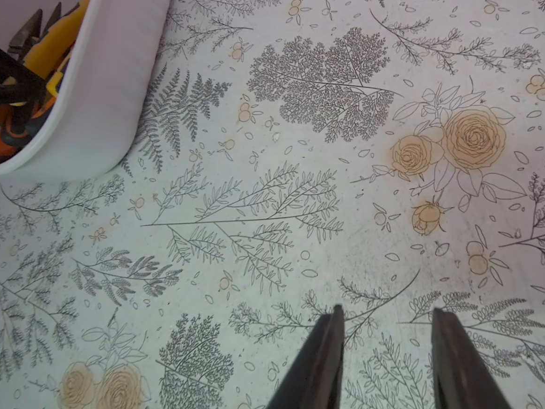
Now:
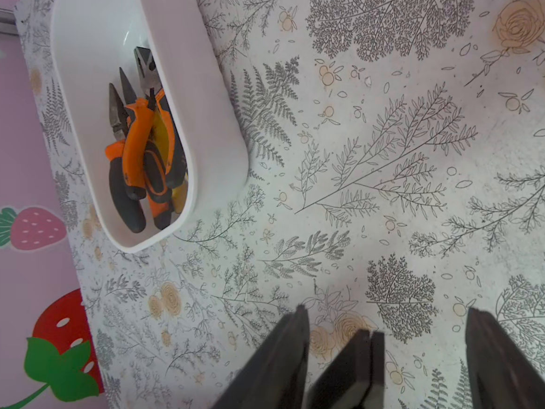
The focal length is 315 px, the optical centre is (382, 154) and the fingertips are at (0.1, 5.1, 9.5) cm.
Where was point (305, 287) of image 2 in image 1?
[102, 313]
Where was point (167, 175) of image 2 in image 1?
[33, 120]
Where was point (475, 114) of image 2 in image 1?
[347, 212]
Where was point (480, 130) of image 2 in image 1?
[345, 228]
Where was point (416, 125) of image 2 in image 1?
[296, 195]
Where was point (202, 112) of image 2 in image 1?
[105, 82]
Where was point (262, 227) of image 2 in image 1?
[99, 224]
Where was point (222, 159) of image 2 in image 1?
[101, 133]
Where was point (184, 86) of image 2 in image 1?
[100, 49]
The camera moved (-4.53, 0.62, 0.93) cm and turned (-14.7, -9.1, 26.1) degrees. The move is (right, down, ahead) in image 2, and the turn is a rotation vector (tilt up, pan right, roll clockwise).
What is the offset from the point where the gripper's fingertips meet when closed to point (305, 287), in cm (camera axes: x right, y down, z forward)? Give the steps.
Same point in image 1: (102, 313)
Lens distortion: small, but non-square pixels can throw off triangulation
Depth by eye ≈ 28.4 cm
Right of the camera ≈ -7.0 cm
Down from the camera ≈ 11.1 cm
Offset = (right, down, depth) - fingertips = (-7.0, 11.1, 28.4) - (0.1, 5.1, 9.5) = (-7.1, 6.0, 18.9) cm
If I closed now, would that point be between the fingertips? no
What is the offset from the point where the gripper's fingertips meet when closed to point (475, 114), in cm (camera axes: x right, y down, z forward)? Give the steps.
Same point in image 1: (347, 212)
Lens distortion: small
Corrected for the turn = (347, 212) rotated by (14.7, 9.1, -26.1) degrees = (406, 131)
Parallax in x = 406 - 475 = -69 px
Pixels from centre = 406 - 382 = 24 px
Depth = (focal length × move right - pixels from centre × move ahead) / parallax = (315 × (-4.53) - 24 × 0.93) / (-69) = (-1426.95 - 22.32) / (-69) = -1449.27 / (-69) = 21.0 cm
Right of the camera ≈ 6.2 cm
Down from the camera ≈ -2.5 cm
Offset = (right, down, depth) - fingertips = (6.2, -2.5, 21.0) - (0.1, 5.1, 9.5) = (6.1, -7.6, 11.5) cm
If I closed now, would that point be between the fingertips? no
